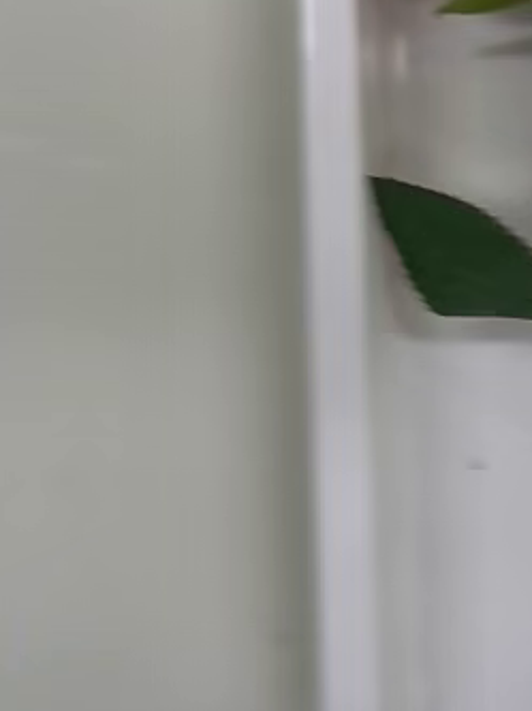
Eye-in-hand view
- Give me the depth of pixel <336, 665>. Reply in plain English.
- Around 19.3cm.
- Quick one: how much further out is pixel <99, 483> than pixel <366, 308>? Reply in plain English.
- 5.9cm farther.
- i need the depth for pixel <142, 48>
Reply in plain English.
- Approximately 23.8cm.
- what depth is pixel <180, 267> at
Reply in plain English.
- About 23.7cm.
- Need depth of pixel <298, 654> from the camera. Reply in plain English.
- Maybe 23.2cm.
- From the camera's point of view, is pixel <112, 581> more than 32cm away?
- no
